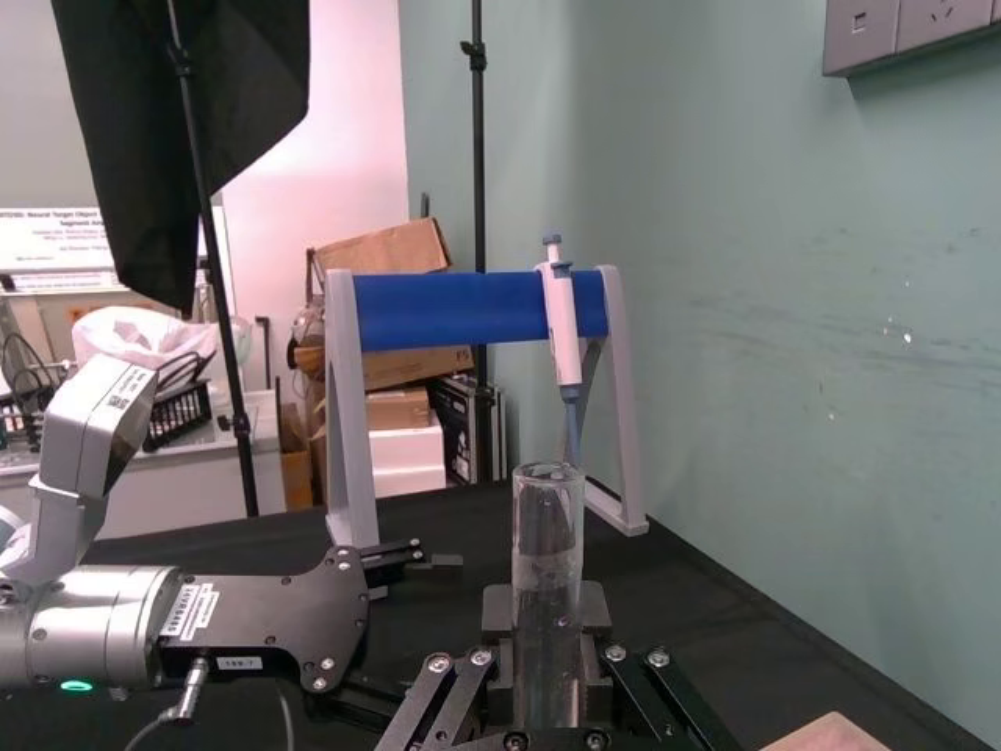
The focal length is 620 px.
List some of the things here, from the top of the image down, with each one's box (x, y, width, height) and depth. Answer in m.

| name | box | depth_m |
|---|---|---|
| black softbox | [52, 0, 258, 311] | 1.074 |
| cardboard box | [294, 219, 178, 172] | 1.736 |
| white plastic bag | [72, 307, 145, 62] | 1.276 |
| cardboard box | [366, 386, 64, 44] | 1.757 |
| cardboard box | [278, 404, 35, 106] | 2.106 |
| white box | [369, 413, 75, 61] | 1.713 |
| white box | [374, 465, 72, 33] | 1.718 |

